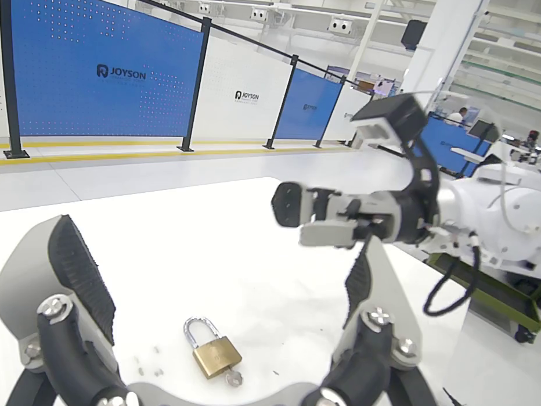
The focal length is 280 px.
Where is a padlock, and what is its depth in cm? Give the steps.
Location: (219, 355)
Opposite edges: (193, 355), (220, 336)
Size in the image = sqrt((220 - 193)^2 + (355 - 336)^2) = 33 px
Real size: about 3.8 cm
Depth = focal length * real size / size in the image = 280 * 3.8 / 33 = 32.2 cm
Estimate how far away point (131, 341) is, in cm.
31.0
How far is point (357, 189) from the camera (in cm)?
314.5
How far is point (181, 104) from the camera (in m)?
2.52
